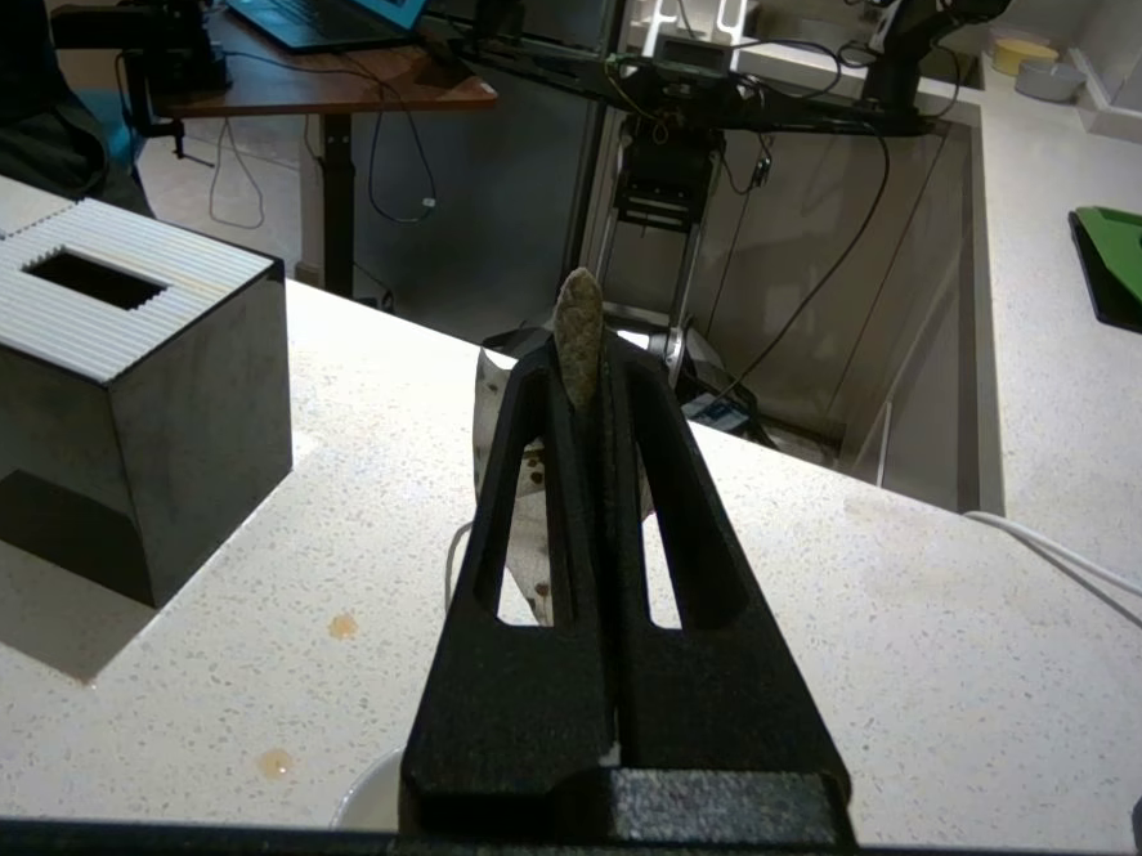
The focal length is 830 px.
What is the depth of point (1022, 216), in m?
1.002
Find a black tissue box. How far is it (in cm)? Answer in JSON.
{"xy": [86, 339], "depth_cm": 37.7}
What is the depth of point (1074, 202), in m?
1.056
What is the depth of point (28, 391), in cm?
37.9
